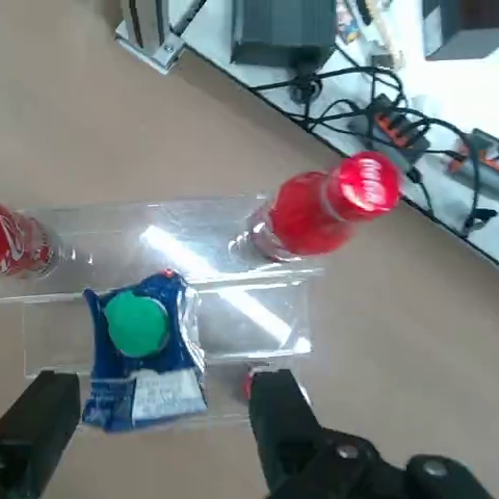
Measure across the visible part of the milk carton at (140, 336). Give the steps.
Physical size ≈ 7.6 cm
Opposite edges: (138, 284), (145, 427)
Size in the image = √((145 - 138)² + (427 - 284)²) = 143 px
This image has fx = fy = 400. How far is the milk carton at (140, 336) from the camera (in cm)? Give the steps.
Depth = focal length · physical size / size in the image = 400 · 7.6 / 143 = 21.3 cm
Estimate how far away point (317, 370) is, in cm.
49.6
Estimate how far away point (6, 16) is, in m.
0.509
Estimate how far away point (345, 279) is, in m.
0.502
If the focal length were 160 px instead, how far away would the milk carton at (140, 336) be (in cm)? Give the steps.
Depth = focal length · physical size / size in the image = 160 · 7.6 / 143 = 8.5 cm
